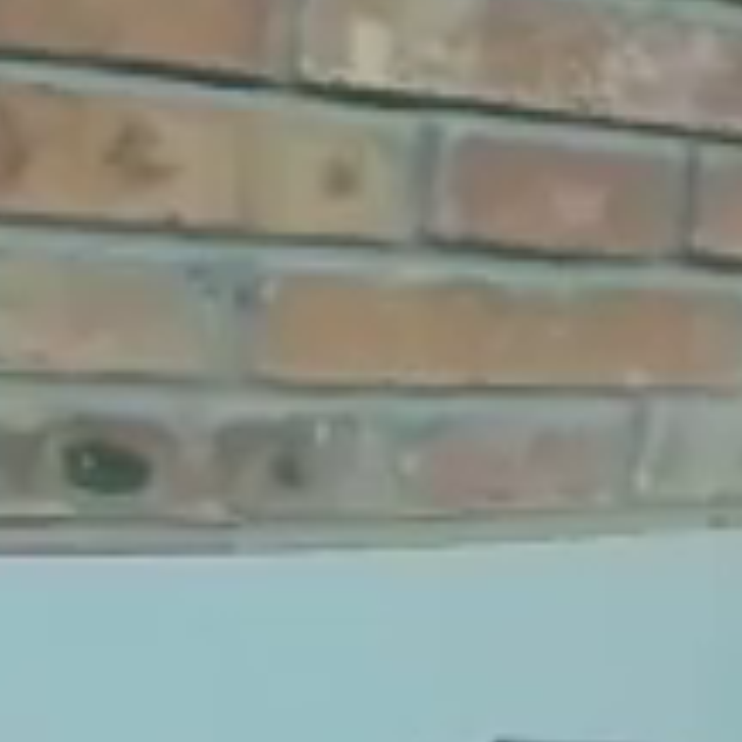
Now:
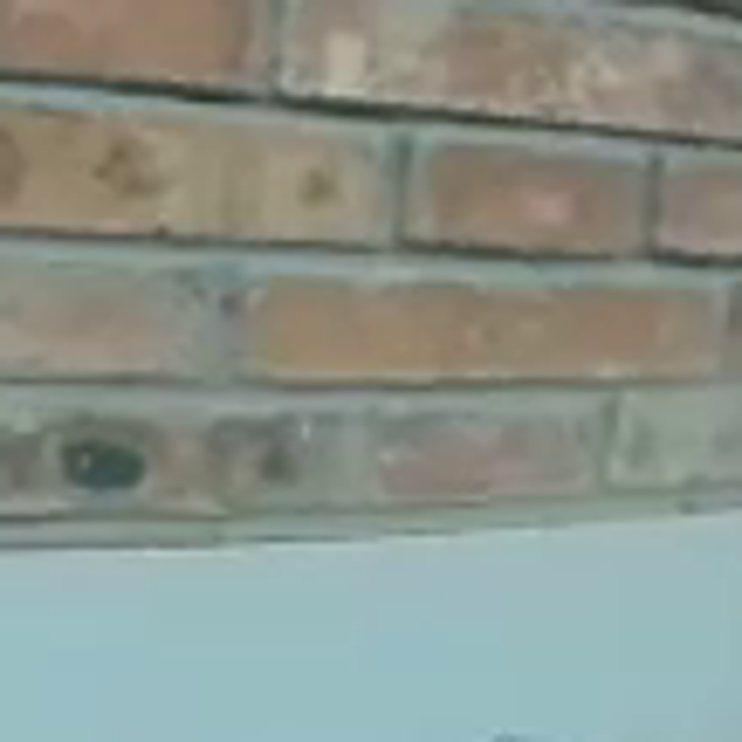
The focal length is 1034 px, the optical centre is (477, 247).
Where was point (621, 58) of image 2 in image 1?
[658, 50]
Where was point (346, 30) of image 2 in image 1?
[371, 15]
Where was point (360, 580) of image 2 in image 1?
[373, 593]
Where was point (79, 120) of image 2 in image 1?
[87, 101]
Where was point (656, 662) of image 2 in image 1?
[683, 685]
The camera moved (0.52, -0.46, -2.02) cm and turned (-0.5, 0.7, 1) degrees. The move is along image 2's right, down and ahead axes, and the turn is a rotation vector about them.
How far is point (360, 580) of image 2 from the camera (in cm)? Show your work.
In image 1: (373, 593)
Lens distortion: too large to triangulate
Estimated depth ~ 42.1 cm
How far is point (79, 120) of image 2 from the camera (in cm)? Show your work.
In image 1: (87, 101)
Lens distortion: too large to triangulate
Estimated depth ~ 36.3 cm
